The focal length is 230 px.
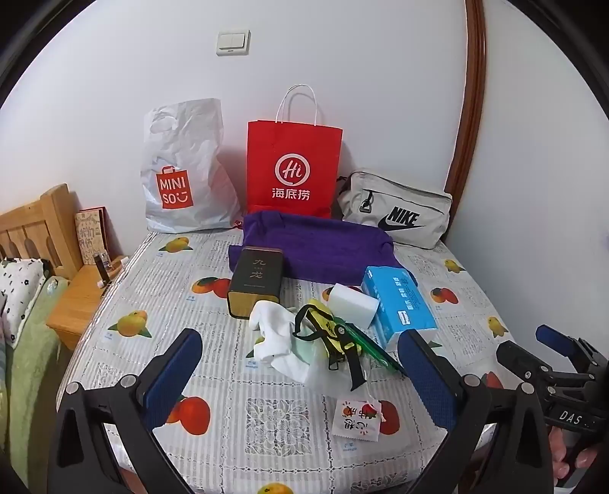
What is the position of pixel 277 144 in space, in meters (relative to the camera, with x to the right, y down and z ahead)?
(-0.056, -0.285, 0.505)

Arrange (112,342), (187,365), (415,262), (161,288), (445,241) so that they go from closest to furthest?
(187,365), (112,342), (161,288), (415,262), (445,241)

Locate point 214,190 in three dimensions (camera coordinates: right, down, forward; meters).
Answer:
(-0.196, -0.169, 0.490)

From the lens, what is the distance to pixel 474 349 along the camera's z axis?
0.339m

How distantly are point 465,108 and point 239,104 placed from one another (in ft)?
2.538

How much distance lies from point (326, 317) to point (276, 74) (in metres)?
0.631

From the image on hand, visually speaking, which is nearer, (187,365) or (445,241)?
(187,365)

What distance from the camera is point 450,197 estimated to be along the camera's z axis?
593 mm

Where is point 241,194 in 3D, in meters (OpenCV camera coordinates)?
(-0.182, -0.212, 0.677)

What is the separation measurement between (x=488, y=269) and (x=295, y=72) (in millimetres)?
853

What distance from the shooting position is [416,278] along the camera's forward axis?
0.507 m

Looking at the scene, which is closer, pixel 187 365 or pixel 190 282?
pixel 187 365

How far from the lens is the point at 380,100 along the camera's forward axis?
55.3cm

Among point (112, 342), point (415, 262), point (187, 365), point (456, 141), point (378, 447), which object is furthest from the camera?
point (456, 141)

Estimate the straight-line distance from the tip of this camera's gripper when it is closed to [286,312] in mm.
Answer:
199

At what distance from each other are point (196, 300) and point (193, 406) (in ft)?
0.642

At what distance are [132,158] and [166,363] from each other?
2.552 feet

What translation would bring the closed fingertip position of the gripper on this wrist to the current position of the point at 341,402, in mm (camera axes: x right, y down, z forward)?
(54, 146, 133)

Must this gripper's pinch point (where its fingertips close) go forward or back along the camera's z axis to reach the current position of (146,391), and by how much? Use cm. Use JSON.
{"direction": "back", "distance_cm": 7.4}

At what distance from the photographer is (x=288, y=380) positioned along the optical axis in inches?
11.35

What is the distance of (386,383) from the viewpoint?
0.293 m

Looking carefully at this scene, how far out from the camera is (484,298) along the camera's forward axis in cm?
47.1

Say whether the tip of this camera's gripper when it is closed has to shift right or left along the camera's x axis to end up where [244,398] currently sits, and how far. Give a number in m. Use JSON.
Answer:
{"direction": "left", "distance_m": 0.071}

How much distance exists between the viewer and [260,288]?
13.46 inches

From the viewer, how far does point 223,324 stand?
1.159 ft

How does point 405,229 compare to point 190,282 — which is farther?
point 405,229

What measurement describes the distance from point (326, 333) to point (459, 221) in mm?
758
